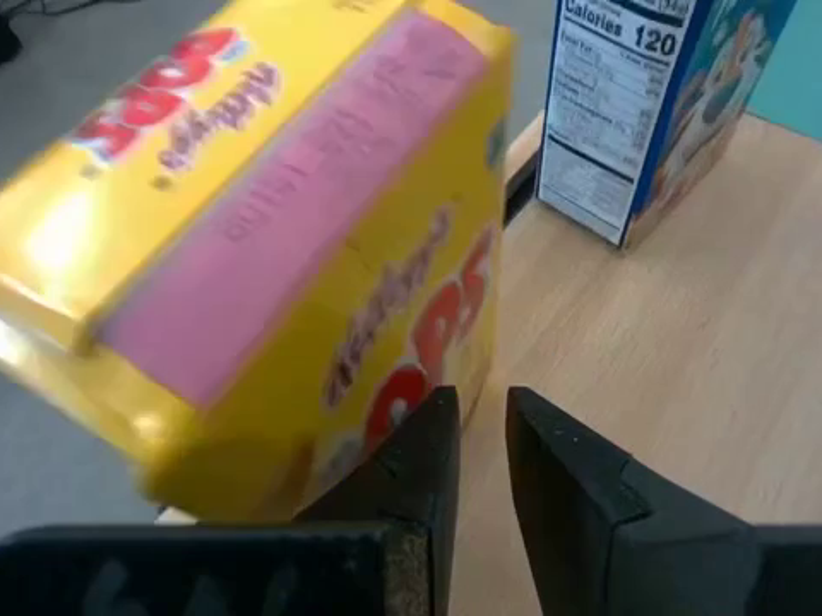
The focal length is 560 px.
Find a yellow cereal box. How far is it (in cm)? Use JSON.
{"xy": [220, 274], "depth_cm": 5.3}
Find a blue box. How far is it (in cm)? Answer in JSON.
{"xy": [658, 60], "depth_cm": 13.7}
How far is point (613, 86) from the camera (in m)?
0.150
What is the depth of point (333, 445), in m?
0.075
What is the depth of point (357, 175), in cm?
6.0
